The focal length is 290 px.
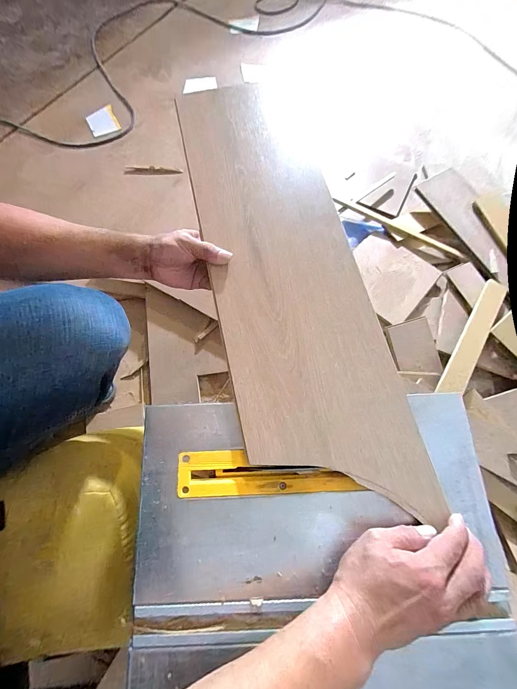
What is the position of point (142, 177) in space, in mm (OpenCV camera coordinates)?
(-357, -517, 880)

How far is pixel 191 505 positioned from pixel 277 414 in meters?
0.14

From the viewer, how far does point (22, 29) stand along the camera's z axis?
1140 millimetres

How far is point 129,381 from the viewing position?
2.179 ft

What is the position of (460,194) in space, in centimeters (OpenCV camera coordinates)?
(54.3, -40.2, 76.5)

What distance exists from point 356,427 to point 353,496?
0.08m

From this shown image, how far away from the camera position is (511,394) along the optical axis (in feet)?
2.05

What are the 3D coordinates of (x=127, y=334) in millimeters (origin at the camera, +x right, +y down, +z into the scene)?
(-163, -12, 354)

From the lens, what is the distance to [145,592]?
30.2cm

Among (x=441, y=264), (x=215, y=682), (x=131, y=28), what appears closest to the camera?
(x=215, y=682)

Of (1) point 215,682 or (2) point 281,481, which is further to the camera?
(2) point 281,481

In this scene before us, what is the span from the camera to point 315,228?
41.9 centimetres

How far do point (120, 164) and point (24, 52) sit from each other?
0.80 metres

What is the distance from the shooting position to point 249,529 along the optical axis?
0.32 meters

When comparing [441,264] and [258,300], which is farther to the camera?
[441,264]

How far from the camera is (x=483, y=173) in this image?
0.90m

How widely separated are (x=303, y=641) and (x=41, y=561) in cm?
30.6

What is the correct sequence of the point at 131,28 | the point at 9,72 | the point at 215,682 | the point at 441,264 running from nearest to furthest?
the point at 215,682, the point at 441,264, the point at 131,28, the point at 9,72

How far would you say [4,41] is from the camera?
1.17 meters

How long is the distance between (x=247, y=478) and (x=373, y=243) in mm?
685

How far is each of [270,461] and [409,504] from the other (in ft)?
0.52

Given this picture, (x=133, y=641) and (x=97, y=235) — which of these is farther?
(x=97, y=235)

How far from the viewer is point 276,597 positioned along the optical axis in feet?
0.98
